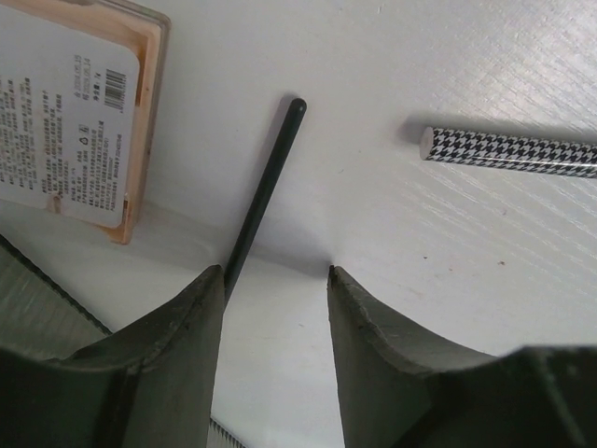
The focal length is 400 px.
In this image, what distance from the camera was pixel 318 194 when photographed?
12.8 cm

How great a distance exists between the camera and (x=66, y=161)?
10.6 cm

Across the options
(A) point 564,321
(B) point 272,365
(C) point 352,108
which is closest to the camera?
(C) point 352,108

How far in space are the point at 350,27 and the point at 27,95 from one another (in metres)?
0.079

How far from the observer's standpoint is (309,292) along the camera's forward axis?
160mm

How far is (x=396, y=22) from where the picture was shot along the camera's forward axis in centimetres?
9.4

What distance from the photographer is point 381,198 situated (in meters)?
0.129

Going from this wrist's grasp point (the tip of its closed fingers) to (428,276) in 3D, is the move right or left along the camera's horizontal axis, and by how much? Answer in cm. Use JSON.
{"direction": "right", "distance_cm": 5.8}

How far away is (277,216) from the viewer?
13.4cm

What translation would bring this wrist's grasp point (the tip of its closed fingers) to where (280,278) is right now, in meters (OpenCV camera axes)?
(0.002, 0.003, 0.006)

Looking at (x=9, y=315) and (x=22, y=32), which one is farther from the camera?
(x=9, y=315)

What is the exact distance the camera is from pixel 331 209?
0.132 meters

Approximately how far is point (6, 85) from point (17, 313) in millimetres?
79

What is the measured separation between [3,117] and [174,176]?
46 mm

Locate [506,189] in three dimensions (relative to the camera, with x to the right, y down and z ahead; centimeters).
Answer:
(6.5, -1.1, 12.7)

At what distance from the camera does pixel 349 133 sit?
114 mm

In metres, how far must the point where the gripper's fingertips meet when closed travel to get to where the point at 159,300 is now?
0.053

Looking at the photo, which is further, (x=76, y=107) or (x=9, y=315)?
(x=9, y=315)

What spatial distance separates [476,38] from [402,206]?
0.052 metres

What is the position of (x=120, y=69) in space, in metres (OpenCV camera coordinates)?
(-0.041, -0.036, 0.090)

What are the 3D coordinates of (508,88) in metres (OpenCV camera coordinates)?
(0.054, -0.035, 0.105)

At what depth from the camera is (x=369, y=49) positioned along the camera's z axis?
0.098 metres

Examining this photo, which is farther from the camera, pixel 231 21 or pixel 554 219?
pixel 554 219

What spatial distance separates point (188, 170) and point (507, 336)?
0.155 meters

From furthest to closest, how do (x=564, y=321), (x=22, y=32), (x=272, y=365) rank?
1. (x=272, y=365)
2. (x=564, y=321)
3. (x=22, y=32)

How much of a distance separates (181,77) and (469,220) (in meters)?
0.100

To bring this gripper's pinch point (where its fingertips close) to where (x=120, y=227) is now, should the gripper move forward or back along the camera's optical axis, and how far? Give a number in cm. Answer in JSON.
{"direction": "back", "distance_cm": 2.6}
